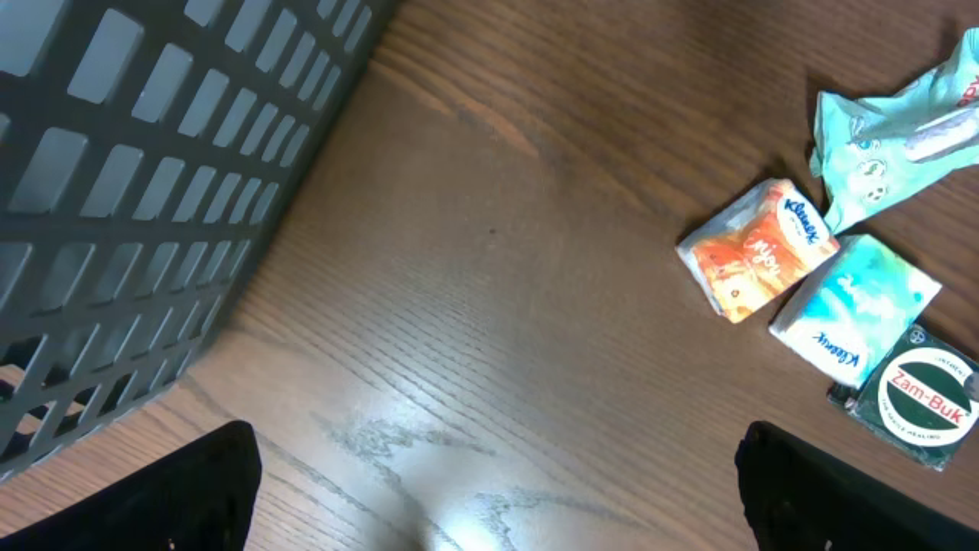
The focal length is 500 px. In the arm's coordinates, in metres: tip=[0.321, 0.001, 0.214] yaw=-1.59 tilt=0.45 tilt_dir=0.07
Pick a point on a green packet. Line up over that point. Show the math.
Green packet: at (915, 406)
Where the gripper would land: (506, 329)
Gap right in the picture ≈ 0.232 m
Gap up in the picture ≈ -0.038 m
Picture right, in the arm's axes = (cos(yaw), sin(yaw)) = (cos(-1.59), sin(-1.59)) = (-0.019, -1.000)
Picture up, in the arm's axes = (-sin(yaw), cos(yaw)) = (1.000, -0.019)
Move = gap right × picture right + gap up × picture up = 0.232 × (-0.019, -1.000) + (-0.038) × (1.000, -0.019) = (-0.042, -0.231) m
Goal = tip + move = (0.321, 0.001) + (-0.042, -0.231) = (0.279, -0.230) m
Distance to move = √((-0.042)² + (-0.231)²) = 0.235 m
Lined up before the move (within 0.02 m)? 0.235 ≥ 0.02, so no
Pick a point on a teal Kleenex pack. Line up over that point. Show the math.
Teal Kleenex pack: at (858, 303)
Where the gripper would land: (506, 329)
Gap right in the picture ≈ 0.196 m
Gap up in the picture ≈ 0.021 m
Picture right, in the arm's axes = (cos(yaw), sin(yaw)) = (cos(-1.59), sin(-1.59)) = (-0.019, -1.000)
Picture up, in the arm's axes = (-sin(yaw), cos(yaw)) = (1.000, -0.019)
Move = gap right × picture right + gap up × picture up = 0.196 × (-0.019, -1.000) + 0.021 × (1.000, -0.019) = (0.017, -0.196) m
Goal = tip + move = (0.321, 0.001) + (0.017, -0.196) = (0.338, -0.195) m
Distance to move = √(0.017² + (-0.196)²) = 0.197 m
Lined up before the move (within 0.02 m)? 0.197 ≥ 0.02, so no
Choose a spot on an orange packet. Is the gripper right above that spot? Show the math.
Orange packet: at (762, 244)
Where the gripper would land: (506, 329)
Gap right in the picture ≈ 0.141 m
Gap up in the picture ≈ 0.053 m
Picture right, in the arm's axes = (cos(yaw), sin(yaw)) = (cos(-1.59), sin(-1.59)) = (-0.019, -1.000)
Picture up, in the arm's axes = (-sin(yaw), cos(yaw)) = (1.000, -0.019)
Move = gap right × picture right + gap up × picture up = 0.141 × (-0.019, -1.000) + 0.053 × (1.000, -0.019) = (0.050, -0.142) m
Goal = tip + move = (0.321, 0.001) + (0.050, -0.142) = (0.371, -0.141) m
Distance to move = √(0.050² + (-0.142)²) = 0.151 m
Lined up (within 0.02 m)? 0.151 ≥ 0.02, so no
